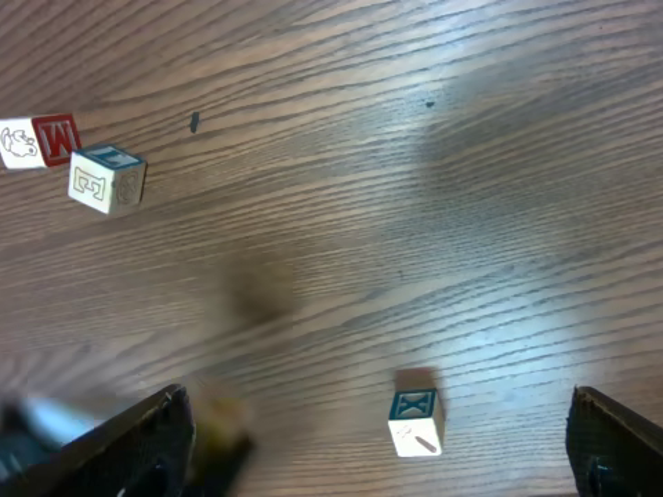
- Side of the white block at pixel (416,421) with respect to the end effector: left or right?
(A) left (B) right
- (B)
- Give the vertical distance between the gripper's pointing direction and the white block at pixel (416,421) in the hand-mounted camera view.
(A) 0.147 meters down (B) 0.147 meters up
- (A)
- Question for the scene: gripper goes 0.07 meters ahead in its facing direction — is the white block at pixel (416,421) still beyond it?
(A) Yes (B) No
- (A)
